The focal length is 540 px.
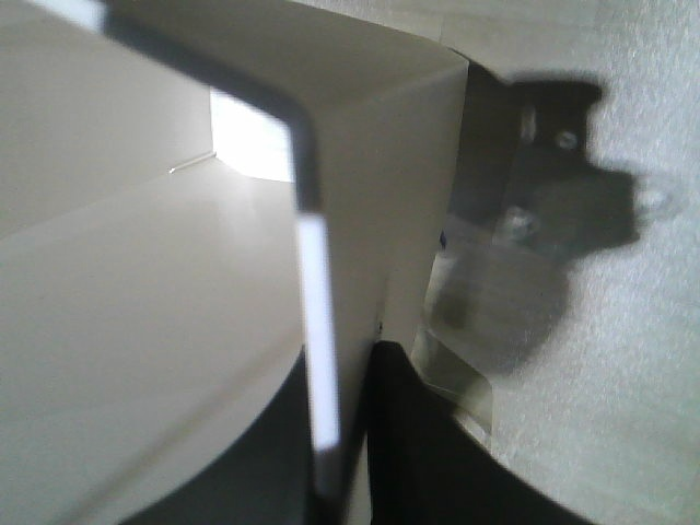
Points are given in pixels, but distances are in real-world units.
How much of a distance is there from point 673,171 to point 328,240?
0.592m

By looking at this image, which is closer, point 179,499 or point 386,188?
point 179,499

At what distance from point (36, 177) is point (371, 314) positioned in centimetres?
34.2

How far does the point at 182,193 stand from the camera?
0.492 m

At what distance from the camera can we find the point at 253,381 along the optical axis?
10.50 inches

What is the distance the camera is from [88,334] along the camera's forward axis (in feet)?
0.953

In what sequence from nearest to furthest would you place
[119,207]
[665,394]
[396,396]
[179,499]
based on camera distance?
[179,499] → [396,396] → [119,207] → [665,394]

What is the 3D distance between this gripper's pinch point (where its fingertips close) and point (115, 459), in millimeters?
144

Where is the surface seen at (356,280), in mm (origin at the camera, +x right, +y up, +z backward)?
(1, -7, -109)

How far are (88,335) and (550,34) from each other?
0.529 m

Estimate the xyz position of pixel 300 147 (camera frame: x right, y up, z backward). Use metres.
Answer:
(-0.008, 0.015, -0.081)

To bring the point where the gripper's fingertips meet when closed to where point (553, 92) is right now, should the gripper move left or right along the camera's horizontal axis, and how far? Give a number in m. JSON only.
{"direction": "right", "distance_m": 0.220}

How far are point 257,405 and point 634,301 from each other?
0.511 metres

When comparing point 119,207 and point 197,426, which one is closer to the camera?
point 197,426

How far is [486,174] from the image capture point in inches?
25.55

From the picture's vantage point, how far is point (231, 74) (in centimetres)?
9.0

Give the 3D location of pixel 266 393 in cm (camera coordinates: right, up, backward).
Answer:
(-4.1, -7.1, -26.0)

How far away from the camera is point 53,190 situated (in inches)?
15.43

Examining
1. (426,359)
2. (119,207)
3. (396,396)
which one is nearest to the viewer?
(396,396)

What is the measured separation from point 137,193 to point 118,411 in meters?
0.265

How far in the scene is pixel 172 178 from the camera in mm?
521

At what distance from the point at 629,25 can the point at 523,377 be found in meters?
0.425

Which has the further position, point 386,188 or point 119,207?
point 119,207

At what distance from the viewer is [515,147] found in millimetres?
632

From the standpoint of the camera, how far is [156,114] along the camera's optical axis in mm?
471

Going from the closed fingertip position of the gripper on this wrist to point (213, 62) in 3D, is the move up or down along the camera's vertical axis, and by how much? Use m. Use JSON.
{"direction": "up", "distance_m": 0.060}

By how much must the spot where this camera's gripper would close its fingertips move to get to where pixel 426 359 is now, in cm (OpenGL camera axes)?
(10.4, -13.2, -64.6)
